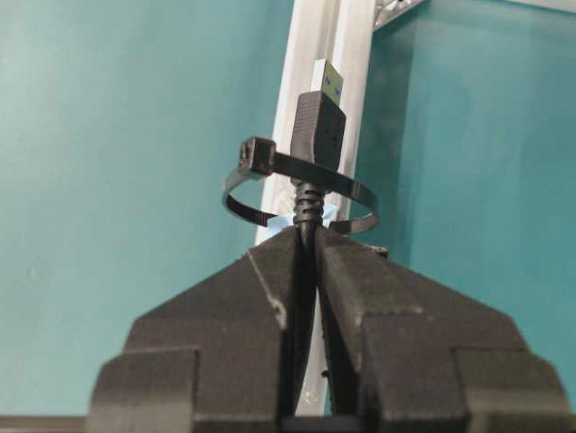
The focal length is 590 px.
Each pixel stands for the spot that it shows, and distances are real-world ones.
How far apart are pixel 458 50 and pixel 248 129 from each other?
94 mm

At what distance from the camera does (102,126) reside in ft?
0.739

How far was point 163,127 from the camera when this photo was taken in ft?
0.745

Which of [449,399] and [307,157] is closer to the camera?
[449,399]

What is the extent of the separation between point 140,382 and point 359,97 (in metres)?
0.166

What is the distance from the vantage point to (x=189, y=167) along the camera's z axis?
0.734 feet

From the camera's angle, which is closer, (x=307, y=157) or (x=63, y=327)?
(x=307, y=157)

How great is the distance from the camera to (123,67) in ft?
0.761

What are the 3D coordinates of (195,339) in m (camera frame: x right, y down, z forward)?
(-0.012, 0.015, 0.073)

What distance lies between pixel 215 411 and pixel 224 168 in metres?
0.167

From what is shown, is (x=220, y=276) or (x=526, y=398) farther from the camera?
(x=220, y=276)

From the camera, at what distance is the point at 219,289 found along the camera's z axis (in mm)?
93

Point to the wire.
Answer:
(316, 127)

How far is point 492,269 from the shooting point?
0.730 ft

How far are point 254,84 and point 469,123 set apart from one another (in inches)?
3.43

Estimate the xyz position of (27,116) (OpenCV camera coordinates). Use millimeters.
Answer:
(-99, -38, 224)

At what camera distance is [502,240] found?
0.226 m

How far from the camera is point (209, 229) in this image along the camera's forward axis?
0.218 metres
